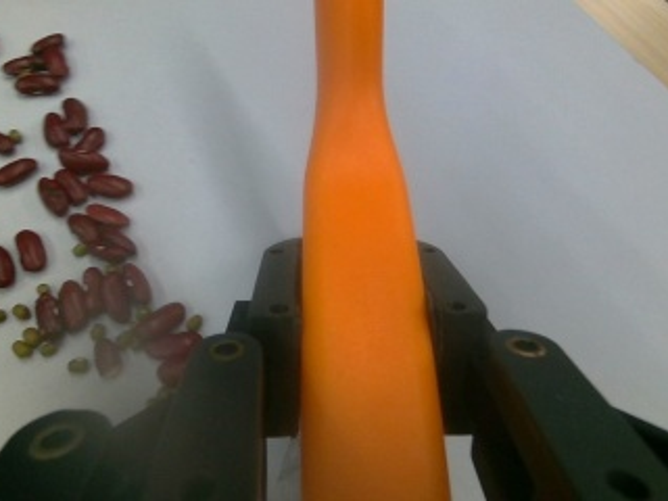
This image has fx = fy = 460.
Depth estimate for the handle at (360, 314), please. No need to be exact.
80 millimetres
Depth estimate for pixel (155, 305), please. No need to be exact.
141 millimetres
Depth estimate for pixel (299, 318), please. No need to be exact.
81 millimetres
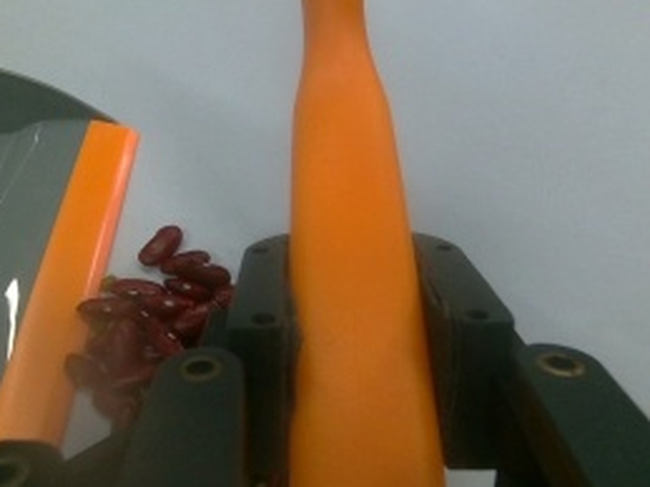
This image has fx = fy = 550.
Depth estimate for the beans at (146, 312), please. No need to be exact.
151 millimetres
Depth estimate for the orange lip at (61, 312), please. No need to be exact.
151 millimetres
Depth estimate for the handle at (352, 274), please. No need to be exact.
93 millimetres
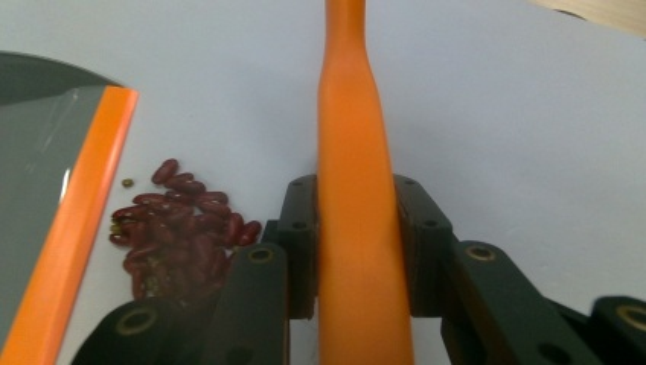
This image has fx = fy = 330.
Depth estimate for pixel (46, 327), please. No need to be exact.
116 millimetres
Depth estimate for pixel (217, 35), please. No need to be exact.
229 millimetres
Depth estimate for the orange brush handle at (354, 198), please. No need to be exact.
92 millimetres
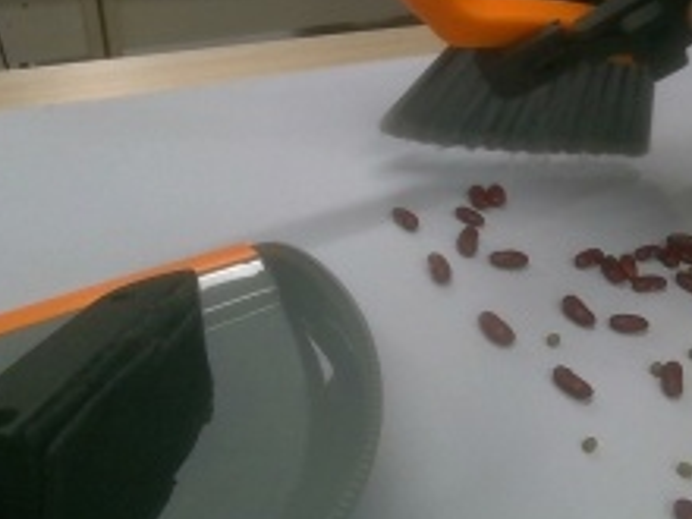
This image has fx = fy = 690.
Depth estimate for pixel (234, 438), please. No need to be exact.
209 millimetres
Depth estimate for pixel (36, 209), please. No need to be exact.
298 millimetres
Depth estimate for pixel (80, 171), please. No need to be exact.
323 millimetres
